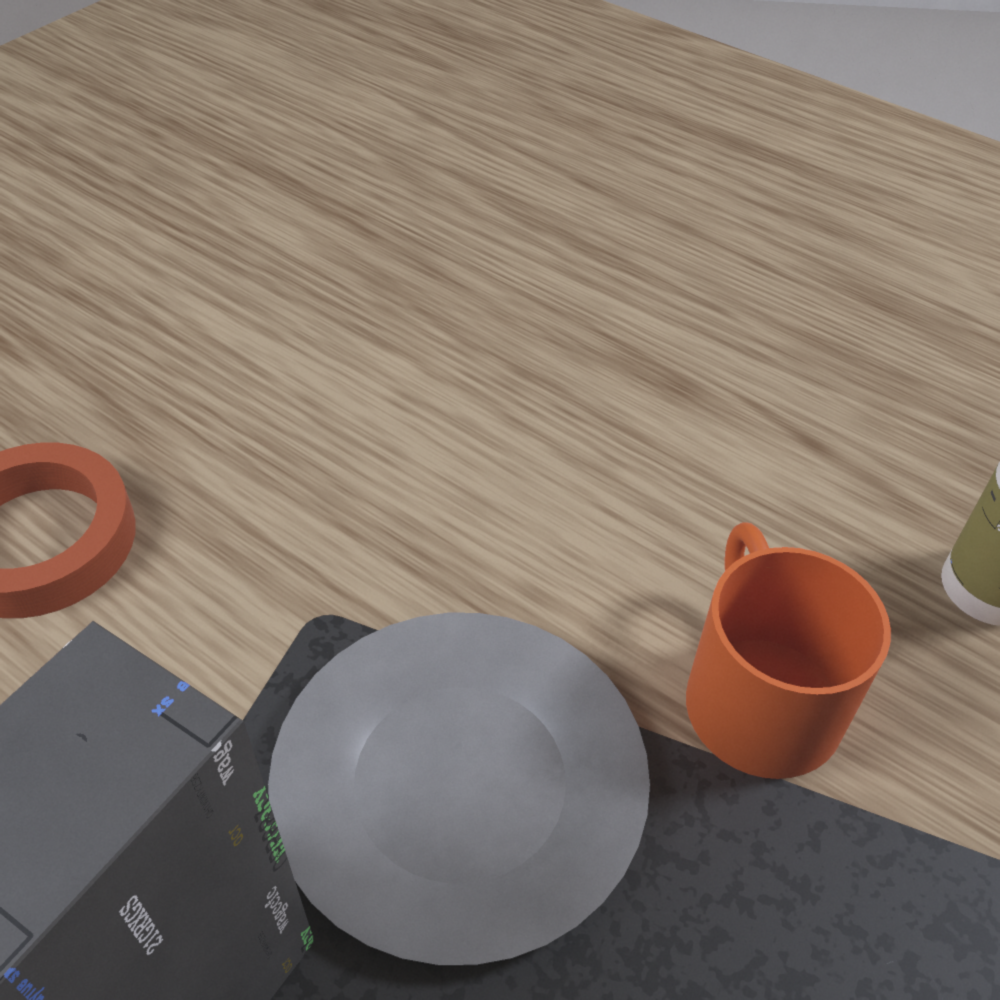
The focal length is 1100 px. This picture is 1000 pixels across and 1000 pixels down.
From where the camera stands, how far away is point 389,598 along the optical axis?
598mm

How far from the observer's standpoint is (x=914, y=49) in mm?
2698

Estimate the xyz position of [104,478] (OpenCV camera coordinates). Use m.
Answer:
(-0.223, -0.012, 0.619)

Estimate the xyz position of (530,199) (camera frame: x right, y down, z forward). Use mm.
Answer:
(23, -231, 843)

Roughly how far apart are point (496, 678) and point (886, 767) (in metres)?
0.197

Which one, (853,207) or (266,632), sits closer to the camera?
(266,632)

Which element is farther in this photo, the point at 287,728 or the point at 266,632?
the point at 266,632

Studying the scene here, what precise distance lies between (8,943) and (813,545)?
46.9 centimetres

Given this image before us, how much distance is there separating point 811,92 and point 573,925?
0.763m

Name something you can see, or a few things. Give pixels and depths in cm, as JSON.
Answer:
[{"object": "mug", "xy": [788, 641], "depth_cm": 57.4}]

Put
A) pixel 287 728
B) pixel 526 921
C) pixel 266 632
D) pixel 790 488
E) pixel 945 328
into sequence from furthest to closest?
pixel 945 328 → pixel 790 488 → pixel 266 632 → pixel 287 728 → pixel 526 921

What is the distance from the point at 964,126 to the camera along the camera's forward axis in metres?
2.472

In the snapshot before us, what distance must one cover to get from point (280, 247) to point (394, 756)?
16.60 inches

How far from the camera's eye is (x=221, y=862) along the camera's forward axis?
36.0 cm

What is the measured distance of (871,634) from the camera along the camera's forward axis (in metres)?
0.511

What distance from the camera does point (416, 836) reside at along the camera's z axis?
1.660 ft

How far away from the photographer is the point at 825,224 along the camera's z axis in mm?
830

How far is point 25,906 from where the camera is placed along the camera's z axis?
29.2 centimetres
